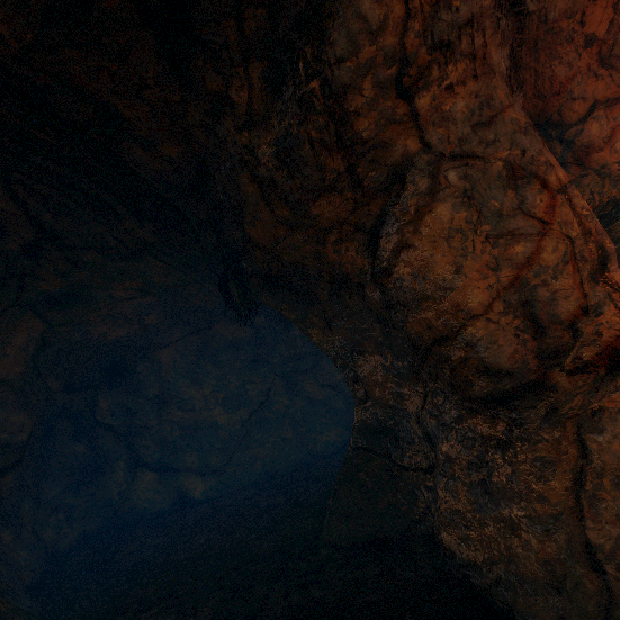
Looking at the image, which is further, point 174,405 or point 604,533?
point 174,405

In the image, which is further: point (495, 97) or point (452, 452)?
point (452, 452)

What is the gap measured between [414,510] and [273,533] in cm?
239

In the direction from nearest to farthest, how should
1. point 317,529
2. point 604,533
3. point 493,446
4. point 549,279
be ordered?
point 604,533 < point 549,279 < point 493,446 < point 317,529

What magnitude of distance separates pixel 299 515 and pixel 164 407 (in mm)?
5446

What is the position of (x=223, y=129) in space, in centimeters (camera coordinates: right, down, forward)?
(-81, -169, 351)

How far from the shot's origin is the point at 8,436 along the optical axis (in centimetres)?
631

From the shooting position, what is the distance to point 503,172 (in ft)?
8.61

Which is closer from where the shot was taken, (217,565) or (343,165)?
(343,165)

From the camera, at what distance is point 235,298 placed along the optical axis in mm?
5746

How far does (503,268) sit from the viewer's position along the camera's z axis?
2592 millimetres

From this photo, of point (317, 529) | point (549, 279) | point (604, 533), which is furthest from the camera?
point (317, 529)

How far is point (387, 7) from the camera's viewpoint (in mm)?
2313

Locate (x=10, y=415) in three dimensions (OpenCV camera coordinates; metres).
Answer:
(-5.16, 1.84, 6.36)

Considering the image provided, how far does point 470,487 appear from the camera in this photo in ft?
9.41

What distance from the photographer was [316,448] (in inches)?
382

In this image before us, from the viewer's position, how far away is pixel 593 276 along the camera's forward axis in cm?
251

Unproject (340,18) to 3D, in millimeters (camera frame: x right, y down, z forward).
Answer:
(196, -1841, 2352)

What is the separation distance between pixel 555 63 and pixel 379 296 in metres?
2.75

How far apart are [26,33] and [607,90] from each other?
5.03 metres

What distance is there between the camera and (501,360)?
251cm

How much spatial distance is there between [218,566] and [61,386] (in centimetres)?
480

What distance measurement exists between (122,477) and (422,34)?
1007cm
